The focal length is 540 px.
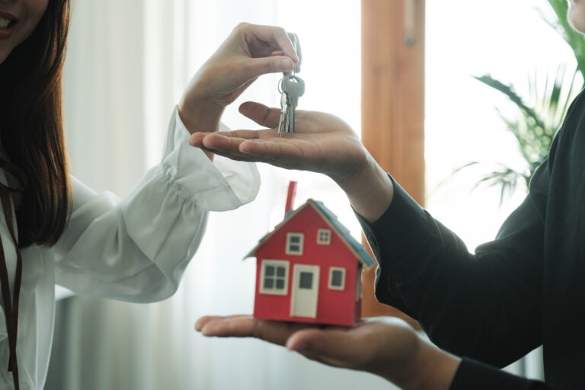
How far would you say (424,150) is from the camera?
1898 millimetres

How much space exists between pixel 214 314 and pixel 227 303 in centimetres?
6

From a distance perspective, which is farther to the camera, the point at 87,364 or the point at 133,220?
the point at 87,364

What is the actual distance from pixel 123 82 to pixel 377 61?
35.3 inches

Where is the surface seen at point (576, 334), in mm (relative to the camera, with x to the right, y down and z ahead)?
(393, 192, 743)

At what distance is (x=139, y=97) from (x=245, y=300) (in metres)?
0.80

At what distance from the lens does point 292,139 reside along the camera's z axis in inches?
25.9

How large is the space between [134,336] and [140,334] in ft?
0.09

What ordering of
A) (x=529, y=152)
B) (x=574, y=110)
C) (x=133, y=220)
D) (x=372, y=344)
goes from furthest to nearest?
(x=529, y=152), (x=133, y=220), (x=574, y=110), (x=372, y=344)

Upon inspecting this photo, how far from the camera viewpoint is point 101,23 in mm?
1875

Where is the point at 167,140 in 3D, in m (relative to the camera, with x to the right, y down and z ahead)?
(-0.22, -0.10, 0.96)

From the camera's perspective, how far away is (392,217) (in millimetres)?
764

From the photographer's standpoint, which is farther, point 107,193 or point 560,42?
point 560,42

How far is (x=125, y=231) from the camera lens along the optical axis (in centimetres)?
100

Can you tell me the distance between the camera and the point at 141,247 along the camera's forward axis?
966 mm

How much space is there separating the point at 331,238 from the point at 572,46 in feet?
4.08

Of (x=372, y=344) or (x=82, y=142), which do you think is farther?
(x=82, y=142)

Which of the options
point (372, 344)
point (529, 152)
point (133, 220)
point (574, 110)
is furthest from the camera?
point (529, 152)

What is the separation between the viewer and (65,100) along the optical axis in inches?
73.0

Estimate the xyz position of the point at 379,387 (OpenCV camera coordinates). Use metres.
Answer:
(0.30, 0.67, 1.86)

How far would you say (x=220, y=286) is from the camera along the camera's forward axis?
73.2 inches

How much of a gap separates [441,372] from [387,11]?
61.8 inches

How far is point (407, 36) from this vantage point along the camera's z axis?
188 cm
